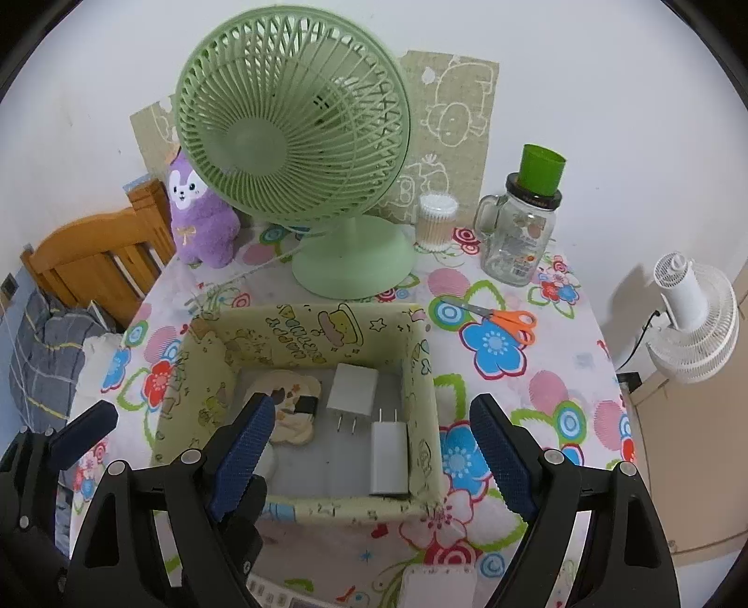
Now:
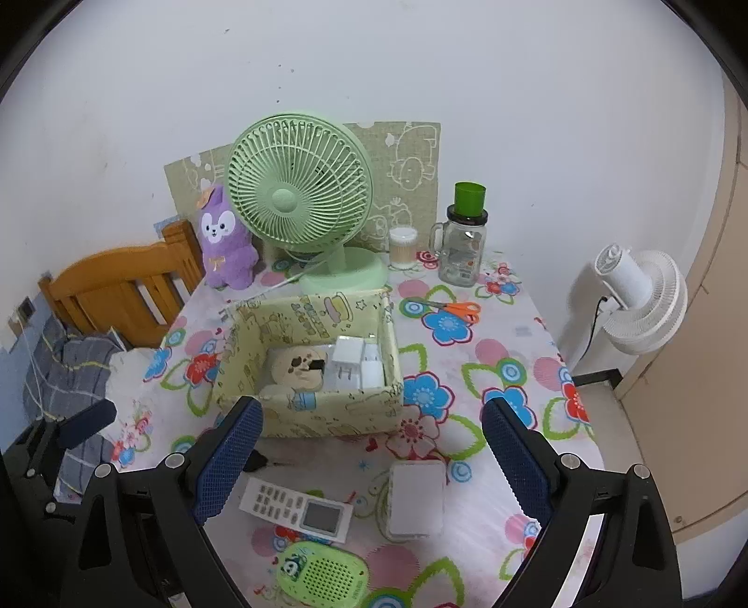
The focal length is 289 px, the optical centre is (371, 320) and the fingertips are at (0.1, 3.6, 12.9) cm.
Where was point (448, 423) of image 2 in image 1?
[485, 502]
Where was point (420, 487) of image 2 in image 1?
[440, 599]
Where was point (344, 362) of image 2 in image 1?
[346, 411]
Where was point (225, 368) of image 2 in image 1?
[172, 412]
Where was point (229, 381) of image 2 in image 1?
[175, 436]
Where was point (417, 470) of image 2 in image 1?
[438, 580]
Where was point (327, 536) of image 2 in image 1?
out of view
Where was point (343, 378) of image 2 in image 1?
[344, 433]
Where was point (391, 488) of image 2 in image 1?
[403, 601]
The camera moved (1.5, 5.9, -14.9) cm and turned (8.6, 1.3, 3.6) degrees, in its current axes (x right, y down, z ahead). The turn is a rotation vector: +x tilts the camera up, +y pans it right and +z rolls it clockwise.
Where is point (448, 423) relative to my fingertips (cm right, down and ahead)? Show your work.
In image 1: (485, 502)
Lens distortion: too large to triangulate
Estimated depth ≈ 33.4 cm
Right of the camera ≈ 9.5 cm
Down from the camera ≈ 12.8 cm
From the fingertips = (right, down, depth) - fingertips = (9.5, 12.8, 33.4) - (0.1, 3.6, 12.9) = (9.4, 9.2, 20.5) cm
Is that point where the fingertips would close? no
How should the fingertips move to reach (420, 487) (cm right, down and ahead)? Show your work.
In image 1: (440, 599)
Lens distortion: too large to triangulate
Estimated depth ≈ 25.3 cm
Right of the camera ≈ 4.9 cm
Down from the camera ≈ 16.8 cm
From the fingertips = (right, down, depth) - fingertips = (4.9, 16.8, 25.3) - (0.1, 3.6, 12.9) = (4.8, 13.2, 12.4) cm
Is that point where the fingertips would close? no
